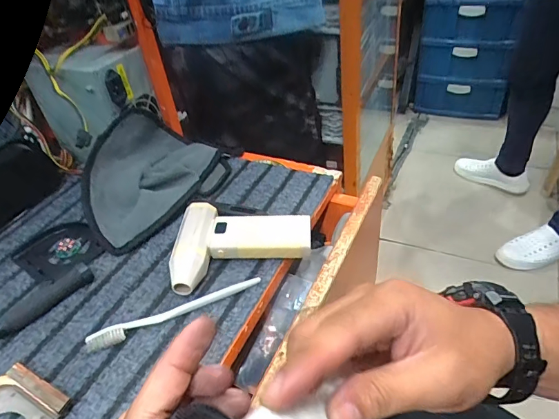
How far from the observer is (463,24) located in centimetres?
170.3

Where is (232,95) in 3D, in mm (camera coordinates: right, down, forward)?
(-85, -205, 738)

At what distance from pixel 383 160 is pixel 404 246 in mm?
338

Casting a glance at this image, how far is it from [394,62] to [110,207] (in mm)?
1620

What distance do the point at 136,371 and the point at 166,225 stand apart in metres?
0.178

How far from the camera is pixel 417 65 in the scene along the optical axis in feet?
6.409

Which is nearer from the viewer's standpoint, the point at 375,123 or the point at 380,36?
the point at 375,123

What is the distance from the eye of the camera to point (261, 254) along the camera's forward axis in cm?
41.5

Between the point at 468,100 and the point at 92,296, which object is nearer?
the point at 92,296

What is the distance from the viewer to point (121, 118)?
0.532 m

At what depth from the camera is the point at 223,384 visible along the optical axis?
187 mm

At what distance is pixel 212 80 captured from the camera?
0.716 meters

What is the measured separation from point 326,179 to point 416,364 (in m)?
0.333

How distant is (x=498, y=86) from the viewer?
202.2 cm

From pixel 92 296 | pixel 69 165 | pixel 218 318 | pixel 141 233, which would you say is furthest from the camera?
pixel 69 165

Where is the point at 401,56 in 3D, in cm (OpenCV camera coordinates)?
(53.5, -67.2, 181.0)

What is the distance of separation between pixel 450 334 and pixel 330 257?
0.724 ft

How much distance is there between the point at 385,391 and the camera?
0.632ft

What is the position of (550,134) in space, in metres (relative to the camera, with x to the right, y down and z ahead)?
(1.158, -0.323, 1.760)

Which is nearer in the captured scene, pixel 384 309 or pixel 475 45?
pixel 384 309

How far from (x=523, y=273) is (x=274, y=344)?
1206mm

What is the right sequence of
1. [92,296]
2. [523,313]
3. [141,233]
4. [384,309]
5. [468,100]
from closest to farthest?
[384,309]
[523,313]
[92,296]
[141,233]
[468,100]

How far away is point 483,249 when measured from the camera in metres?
1.386
